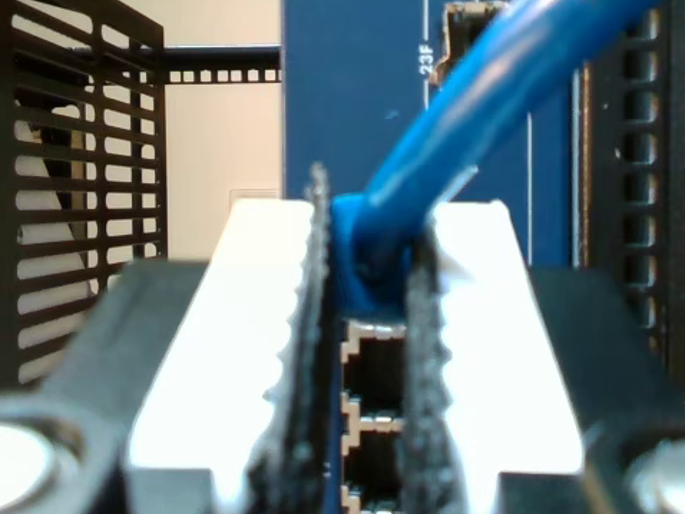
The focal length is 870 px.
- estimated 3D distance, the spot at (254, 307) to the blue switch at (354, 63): 2.4 inches
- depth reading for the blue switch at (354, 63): 5.3 inches
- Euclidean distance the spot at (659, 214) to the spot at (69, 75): 15.7 inches
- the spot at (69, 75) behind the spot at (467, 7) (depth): 12.9 inches
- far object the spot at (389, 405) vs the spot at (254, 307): the spot at (389, 405)
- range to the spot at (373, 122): 5.3 inches
